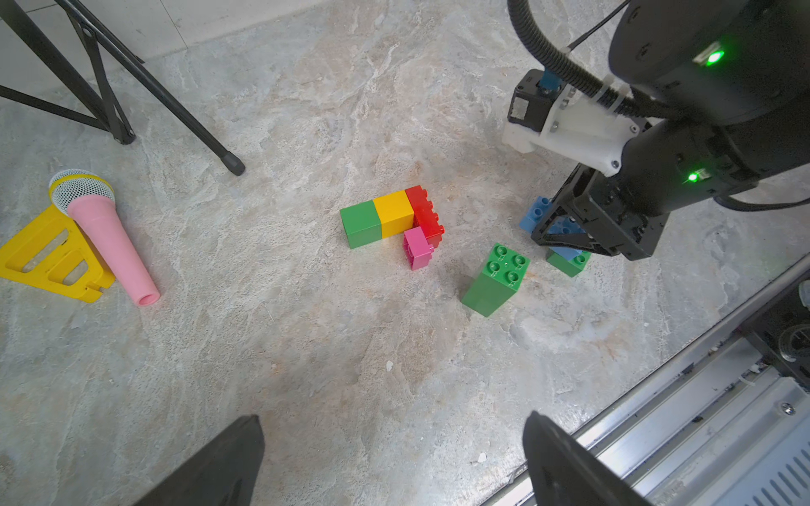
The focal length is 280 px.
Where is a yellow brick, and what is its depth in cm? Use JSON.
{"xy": [395, 209], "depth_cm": 30.4}
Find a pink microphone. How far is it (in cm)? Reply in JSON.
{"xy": [82, 197], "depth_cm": 30.0}
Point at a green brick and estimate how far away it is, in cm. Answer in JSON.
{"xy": [496, 283], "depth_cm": 23.0}
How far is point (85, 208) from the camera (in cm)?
30.0
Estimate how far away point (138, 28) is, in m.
0.442
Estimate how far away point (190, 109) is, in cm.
40.6
